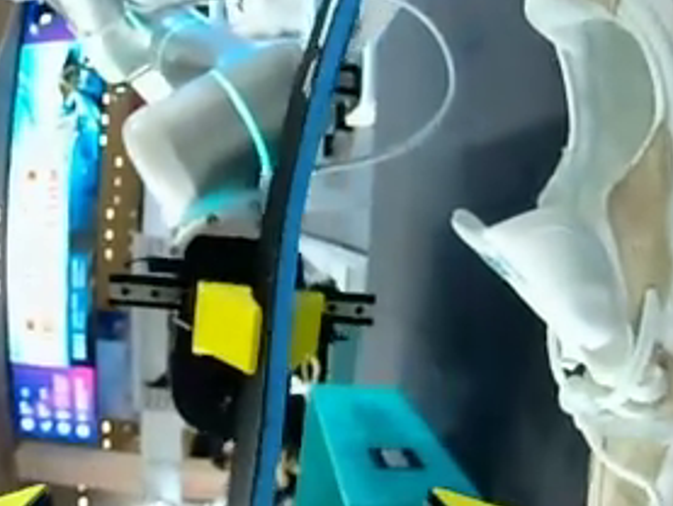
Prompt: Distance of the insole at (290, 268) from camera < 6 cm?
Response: no

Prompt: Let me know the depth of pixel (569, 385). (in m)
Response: Approximately 0.210 m.

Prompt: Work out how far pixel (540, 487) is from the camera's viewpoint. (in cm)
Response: Estimated at 36.1 cm.

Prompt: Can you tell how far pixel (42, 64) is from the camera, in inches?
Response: 217.9 in, roughly.

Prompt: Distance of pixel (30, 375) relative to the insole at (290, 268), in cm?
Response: It's about 718.5 cm.

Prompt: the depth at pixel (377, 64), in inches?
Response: About 40.3 in from the camera.

